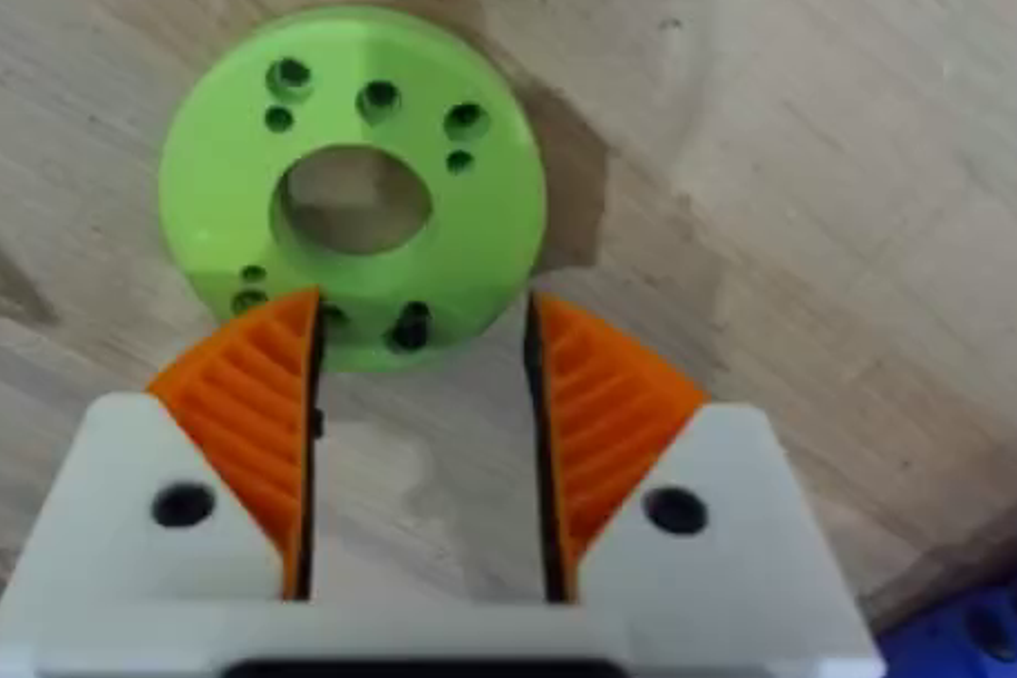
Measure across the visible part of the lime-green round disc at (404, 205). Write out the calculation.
Physical span ≈ 8.9 cm
Opposite edges: (183, 106), (531, 262)
Span in the image = √((531 − 183)² + (262 − 106)²) = 381 px
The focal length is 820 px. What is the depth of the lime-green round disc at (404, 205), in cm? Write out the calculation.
Distance from the camera = focal length × physical span / span in the image = 820 × 8.9 / 381 = 19.2 cm
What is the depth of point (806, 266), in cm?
22.6
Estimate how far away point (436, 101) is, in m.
0.18
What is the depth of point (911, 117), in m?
0.20
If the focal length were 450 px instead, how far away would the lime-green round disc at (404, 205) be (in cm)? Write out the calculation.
Distance from the camera = focal length × physical span / span in the image = 450 × 8.9 / 381 = 10.5 cm
